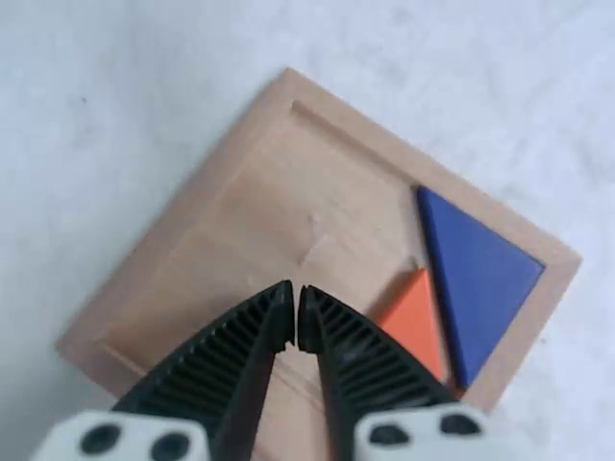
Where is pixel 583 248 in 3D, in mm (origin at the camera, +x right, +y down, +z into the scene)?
(99, 9, 154)

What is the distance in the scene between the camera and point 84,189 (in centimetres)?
15.5

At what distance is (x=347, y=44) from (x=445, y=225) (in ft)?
0.26

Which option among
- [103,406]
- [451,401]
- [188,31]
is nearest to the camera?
[451,401]

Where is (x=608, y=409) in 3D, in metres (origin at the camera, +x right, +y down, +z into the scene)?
(0.102, 0.062, 0.144)

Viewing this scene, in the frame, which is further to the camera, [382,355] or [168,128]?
[168,128]

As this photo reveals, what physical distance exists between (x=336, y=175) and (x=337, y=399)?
89 mm

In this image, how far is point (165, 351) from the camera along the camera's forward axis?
0.14 meters

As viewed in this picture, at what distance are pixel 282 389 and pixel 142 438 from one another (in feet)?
0.25

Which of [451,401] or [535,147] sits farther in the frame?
[535,147]

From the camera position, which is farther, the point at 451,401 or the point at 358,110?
the point at 358,110

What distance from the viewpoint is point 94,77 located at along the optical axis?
0.16 metres

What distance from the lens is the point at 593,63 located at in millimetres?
168

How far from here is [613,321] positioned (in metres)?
0.15

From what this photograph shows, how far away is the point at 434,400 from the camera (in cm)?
8.2

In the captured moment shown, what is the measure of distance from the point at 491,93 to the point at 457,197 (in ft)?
0.15

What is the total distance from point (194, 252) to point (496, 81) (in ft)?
0.42

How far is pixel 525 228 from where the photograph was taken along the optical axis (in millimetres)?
149

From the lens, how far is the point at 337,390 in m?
0.09

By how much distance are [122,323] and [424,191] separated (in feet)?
0.37

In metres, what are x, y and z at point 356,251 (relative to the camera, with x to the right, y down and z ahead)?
(0.019, 0.009, 0.151)

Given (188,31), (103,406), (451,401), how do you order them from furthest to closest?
(188,31) → (103,406) → (451,401)

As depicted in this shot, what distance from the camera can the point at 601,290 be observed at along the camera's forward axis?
15.1cm
